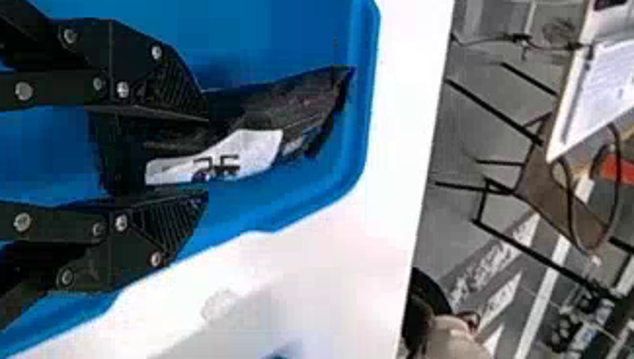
Quick one: depth of pixel <473, 295>?
(1) 17.2 feet
(2) 10.7 feet
-> (2)
How far would I have to move to get from pixel <566, 116> to pixel <486, 2> in a straight line?
(1) 3.5 feet
(2) 2.2 feet
-> (1)
Report the point-to-point distance between pixel <529, 244> and pixel <558, 291>.
(1) 1.7 feet
(2) 7.1 feet
(3) 3.5 feet
(4) 14.4 feet
-> (2)
Which is closer to the camera if you compare pixel <556, 254> and pixel <320, 106>?
(1) pixel <556, 254>
(2) pixel <320, 106>
-> (2)
Estimate depth: pixel <566, 116>.
(1) 2.9 feet
(2) 1.6 feet
(3) 5.2 feet
(4) 9.3 feet
-> (1)
From where the camera stands, is pixel <558, 291> or pixel <529, 244> closer?
(1) pixel <529, 244>
(2) pixel <558, 291>
-> (1)
How far would I have to move to get from pixel <320, 106> to pixel <473, 295> in a straight line?
(1) 11.2 feet
(2) 21.2 feet
(3) 40.2 feet
-> (1)
please estimate depth for pixel <486, 2>
(1) 5.7 feet
(2) 10.8 feet
(3) 20.3 feet
-> (1)
